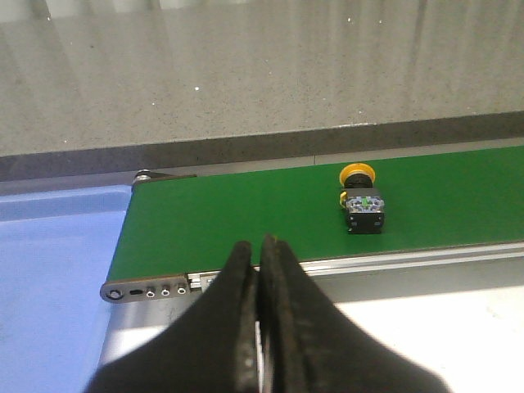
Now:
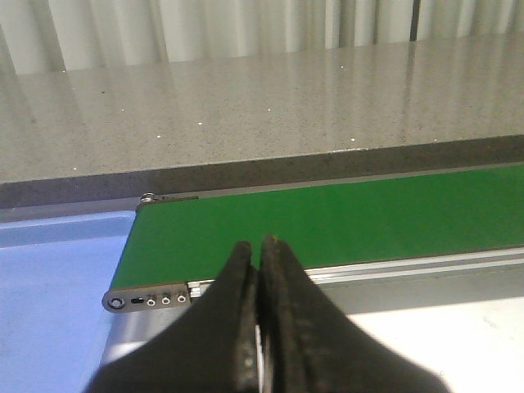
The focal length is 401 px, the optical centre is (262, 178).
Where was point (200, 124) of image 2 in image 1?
[196, 89]
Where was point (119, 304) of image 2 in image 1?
[118, 295]
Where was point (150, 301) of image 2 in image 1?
[149, 293]
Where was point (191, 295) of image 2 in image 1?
[192, 285]
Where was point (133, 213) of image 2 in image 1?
[128, 188]
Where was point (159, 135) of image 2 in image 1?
[153, 102]
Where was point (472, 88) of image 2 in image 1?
[487, 51]
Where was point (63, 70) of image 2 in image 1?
[48, 17]
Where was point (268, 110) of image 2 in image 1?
[270, 73]
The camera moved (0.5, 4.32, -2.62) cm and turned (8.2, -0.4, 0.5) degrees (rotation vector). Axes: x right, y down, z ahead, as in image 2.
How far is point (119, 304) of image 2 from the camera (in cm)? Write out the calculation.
In image 1: (118, 295)
Lens distortion: small
With the camera's turn undone = (118, 295) rotated by (-8.2, 0.4, -0.5) degrees = (115, 361)
Parallax in y = 361 - 304 = 57 px
Pixels from centre = 361 - 178 = 183 px
Depth = (focal length * move down - pixels from centre * move ahead) / parallax = (401 * 4.32 - 183 * (-2.62)) / 57 = (1732.32 - (-479.46)) / 57 = 2211.78 / 57 = 38.8 cm
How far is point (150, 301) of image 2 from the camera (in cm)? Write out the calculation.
In image 1: (149, 293)
Lens distortion: small
With the camera's turn undone = (149, 293) rotated by (-8.2, 0.4, -0.5) degrees = (147, 359)
Parallax in y = 359 - 301 = 58 px
Pixels from centre = 359 - 178 = 181 px
Depth = (focal length * move down - pixels from centre * move ahead) / parallax = (401 * 4.32 - 181 * (-2.62)) / 58 = (1732.32 - (-474.22)) / 58 = 2206.54 / 58 = 38.0 cm
